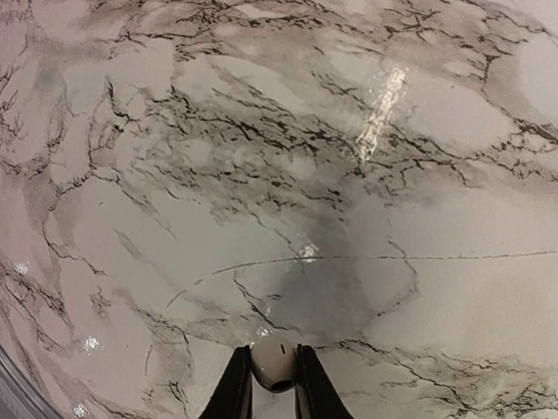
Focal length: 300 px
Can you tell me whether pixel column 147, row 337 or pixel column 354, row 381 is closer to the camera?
pixel column 354, row 381

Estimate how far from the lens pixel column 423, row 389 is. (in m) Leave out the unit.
0.099

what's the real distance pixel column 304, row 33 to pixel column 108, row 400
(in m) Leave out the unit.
0.224

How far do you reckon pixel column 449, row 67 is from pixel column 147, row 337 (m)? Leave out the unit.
0.175

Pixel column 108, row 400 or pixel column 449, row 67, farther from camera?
pixel column 108, row 400

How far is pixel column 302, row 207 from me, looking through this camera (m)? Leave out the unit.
0.107

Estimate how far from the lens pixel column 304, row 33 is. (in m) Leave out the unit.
0.103

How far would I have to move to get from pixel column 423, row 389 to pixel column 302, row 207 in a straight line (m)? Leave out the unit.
0.093

